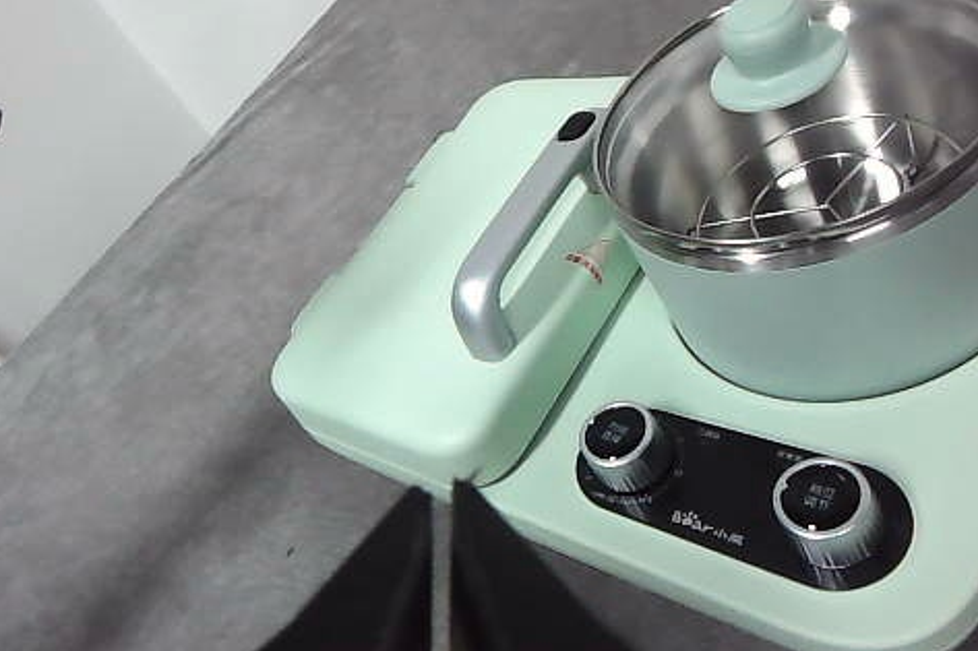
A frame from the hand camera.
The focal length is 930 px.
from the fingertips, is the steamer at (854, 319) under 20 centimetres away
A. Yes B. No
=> B
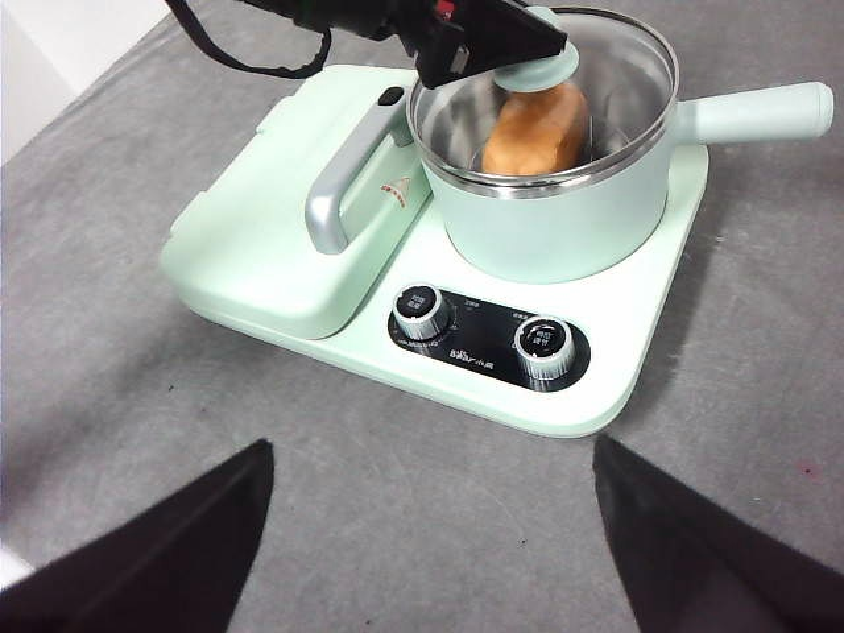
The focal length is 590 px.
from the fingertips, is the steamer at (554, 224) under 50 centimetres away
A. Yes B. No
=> A
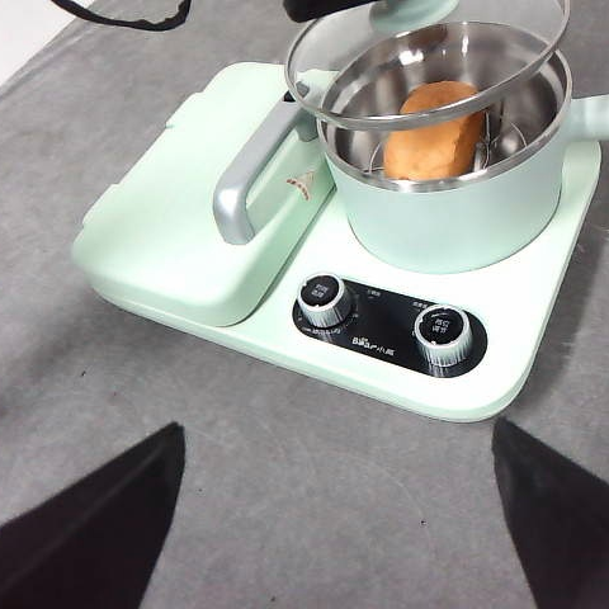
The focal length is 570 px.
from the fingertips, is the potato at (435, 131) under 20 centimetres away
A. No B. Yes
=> A
